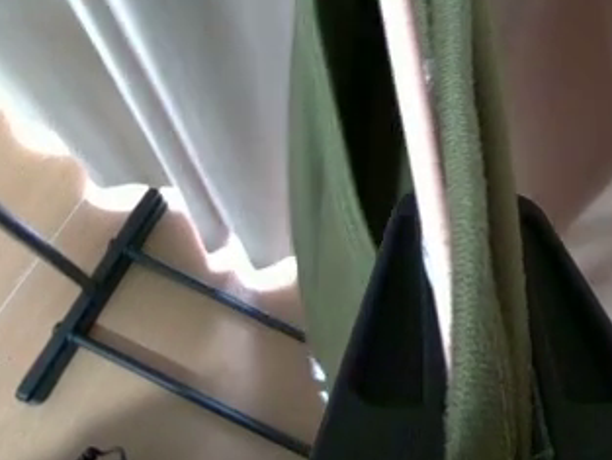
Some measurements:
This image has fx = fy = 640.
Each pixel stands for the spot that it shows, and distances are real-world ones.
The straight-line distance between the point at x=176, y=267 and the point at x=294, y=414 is 31.1 centimeters.
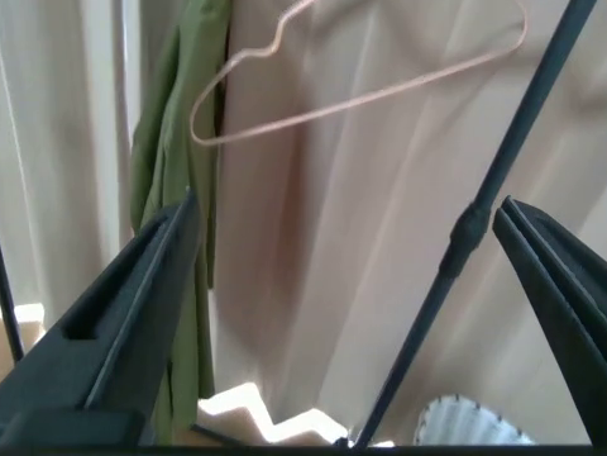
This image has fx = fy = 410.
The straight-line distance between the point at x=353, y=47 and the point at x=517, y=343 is 63.7 centimeters.
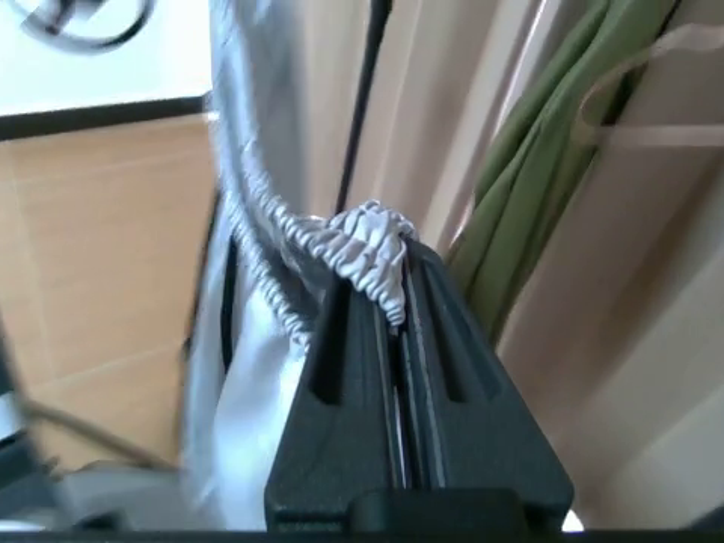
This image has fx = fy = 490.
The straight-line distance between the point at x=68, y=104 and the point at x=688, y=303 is 197.3 centimeters.
